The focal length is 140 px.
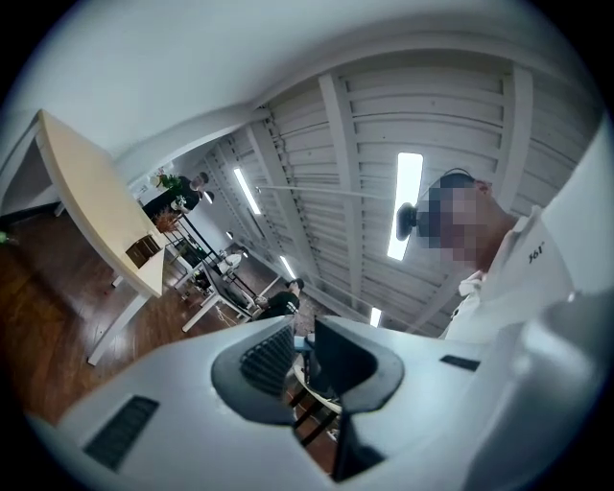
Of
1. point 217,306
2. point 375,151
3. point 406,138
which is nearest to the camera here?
point 406,138

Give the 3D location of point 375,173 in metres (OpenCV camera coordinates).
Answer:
(0.871, -0.901, 1.621)

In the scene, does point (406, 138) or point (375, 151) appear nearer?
point (406, 138)

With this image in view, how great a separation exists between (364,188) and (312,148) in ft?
3.236

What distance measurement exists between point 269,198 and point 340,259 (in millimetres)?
2473

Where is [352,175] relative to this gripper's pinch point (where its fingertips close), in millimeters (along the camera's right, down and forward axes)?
(554, -901, 1516)

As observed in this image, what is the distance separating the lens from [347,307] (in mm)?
4301

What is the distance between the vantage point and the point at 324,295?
15.635 feet

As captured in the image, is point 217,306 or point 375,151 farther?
point 217,306

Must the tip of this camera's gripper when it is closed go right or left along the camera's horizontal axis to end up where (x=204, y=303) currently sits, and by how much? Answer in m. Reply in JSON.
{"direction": "left", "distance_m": 2.085}

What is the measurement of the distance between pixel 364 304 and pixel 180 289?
4497 mm

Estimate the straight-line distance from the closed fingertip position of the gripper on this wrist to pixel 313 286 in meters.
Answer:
5.008

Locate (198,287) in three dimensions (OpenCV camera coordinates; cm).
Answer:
(-283.3, 112.6, 319.9)

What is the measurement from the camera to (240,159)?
3382 millimetres

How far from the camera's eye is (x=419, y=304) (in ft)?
8.098

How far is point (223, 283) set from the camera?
7.411ft

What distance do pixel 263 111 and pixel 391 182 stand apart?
87.05 inches

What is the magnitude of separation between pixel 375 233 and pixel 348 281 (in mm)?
2042

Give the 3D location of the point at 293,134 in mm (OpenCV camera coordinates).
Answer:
(-211, -1735, 1967)

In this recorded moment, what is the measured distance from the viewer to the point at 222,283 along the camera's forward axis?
2.199 meters

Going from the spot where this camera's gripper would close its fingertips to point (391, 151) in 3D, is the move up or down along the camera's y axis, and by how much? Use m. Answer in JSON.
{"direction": "up", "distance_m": 1.092}

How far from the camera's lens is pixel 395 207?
117.6 cm

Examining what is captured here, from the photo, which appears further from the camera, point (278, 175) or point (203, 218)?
point (203, 218)

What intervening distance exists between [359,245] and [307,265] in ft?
6.659

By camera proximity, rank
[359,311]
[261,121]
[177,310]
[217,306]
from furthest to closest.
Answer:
[359,311] > [217,306] > [261,121] > [177,310]

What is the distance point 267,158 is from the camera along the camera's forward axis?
92.19 inches

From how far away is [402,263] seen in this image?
222.4 cm
